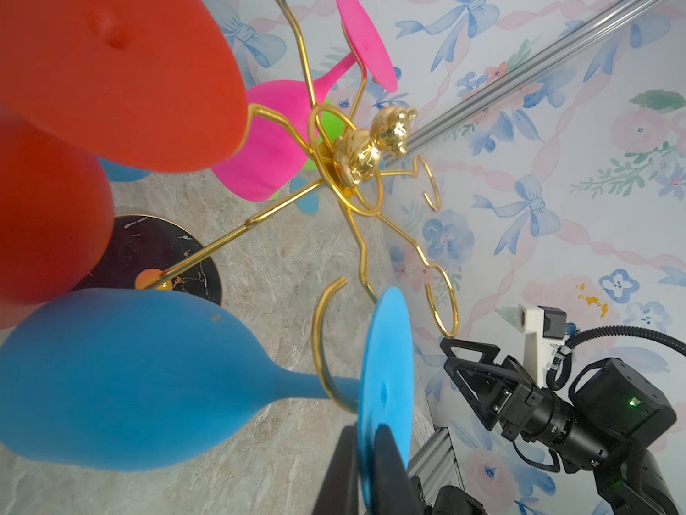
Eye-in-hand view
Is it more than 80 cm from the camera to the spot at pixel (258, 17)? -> No
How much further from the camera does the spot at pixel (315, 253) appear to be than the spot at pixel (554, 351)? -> 25.2 cm
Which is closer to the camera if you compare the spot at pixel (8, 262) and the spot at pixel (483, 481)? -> The spot at pixel (8, 262)
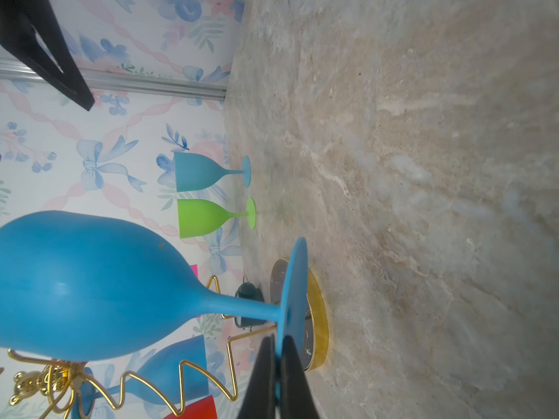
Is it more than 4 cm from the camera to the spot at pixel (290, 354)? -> Yes
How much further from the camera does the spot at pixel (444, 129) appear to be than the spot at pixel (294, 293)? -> 5.8 cm
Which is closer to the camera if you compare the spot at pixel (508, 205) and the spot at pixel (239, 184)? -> The spot at pixel (508, 205)
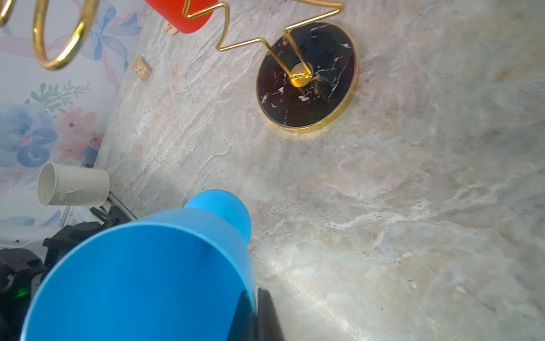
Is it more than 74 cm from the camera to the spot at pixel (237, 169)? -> No
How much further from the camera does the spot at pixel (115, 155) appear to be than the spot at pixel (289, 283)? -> 22.8 cm
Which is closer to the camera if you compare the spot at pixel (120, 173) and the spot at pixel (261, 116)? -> The spot at pixel (261, 116)
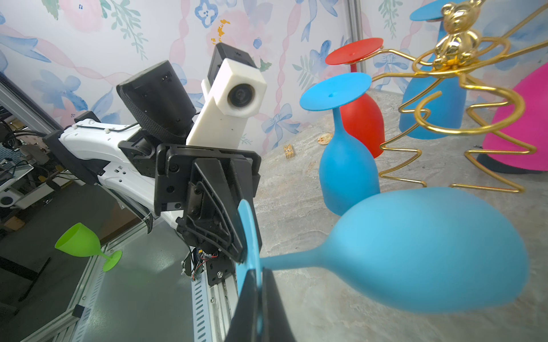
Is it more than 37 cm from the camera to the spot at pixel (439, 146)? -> Yes
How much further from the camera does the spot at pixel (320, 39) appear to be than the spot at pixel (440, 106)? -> 41.2 cm
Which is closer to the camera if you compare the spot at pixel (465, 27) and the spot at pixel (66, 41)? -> The spot at pixel (465, 27)
